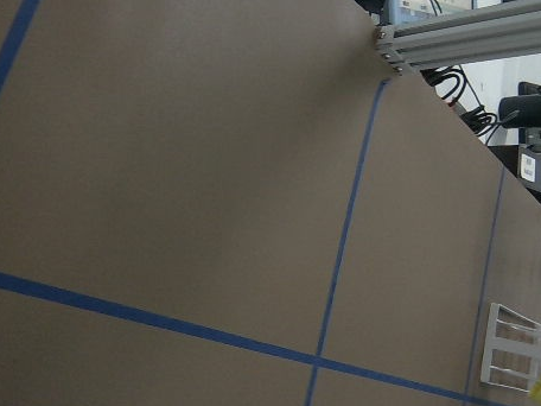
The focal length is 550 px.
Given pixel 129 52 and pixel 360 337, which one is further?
pixel 360 337

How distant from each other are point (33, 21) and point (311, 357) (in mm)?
423

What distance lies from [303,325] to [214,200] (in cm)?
18.4

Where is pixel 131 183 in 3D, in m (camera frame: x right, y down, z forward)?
(-0.110, -0.015, 0.436)

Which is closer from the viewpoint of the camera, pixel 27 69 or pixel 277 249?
pixel 27 69

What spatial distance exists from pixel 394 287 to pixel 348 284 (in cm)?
10.2

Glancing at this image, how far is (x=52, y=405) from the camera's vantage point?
399 millimetres

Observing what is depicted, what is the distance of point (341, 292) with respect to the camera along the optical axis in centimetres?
63.7

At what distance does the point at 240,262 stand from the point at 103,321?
0.143 m

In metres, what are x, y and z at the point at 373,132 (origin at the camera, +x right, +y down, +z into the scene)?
(0.126, -0.087, 0.671)

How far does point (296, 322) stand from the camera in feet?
1.913

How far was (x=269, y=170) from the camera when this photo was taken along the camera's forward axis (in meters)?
0.546

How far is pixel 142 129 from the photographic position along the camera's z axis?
44.2cm

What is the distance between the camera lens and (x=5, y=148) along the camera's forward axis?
0.368 m

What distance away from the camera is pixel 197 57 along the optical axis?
477 millimetres

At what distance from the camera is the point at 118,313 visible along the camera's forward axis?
1.421 feet

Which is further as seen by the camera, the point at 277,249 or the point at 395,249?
the point at 395,249

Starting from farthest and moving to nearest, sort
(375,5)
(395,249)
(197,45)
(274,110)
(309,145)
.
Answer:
(375,5)
(395,249)
(309,145)
(274,110)
(197,45)

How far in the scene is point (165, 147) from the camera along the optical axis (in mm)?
458

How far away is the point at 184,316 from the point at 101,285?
3.38 inches

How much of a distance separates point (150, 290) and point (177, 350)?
2.42 inches

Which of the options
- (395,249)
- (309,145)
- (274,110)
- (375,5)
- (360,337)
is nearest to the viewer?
(274,110)

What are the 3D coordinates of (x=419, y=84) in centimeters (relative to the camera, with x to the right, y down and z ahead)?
(20.3, -16.1, 74.6)
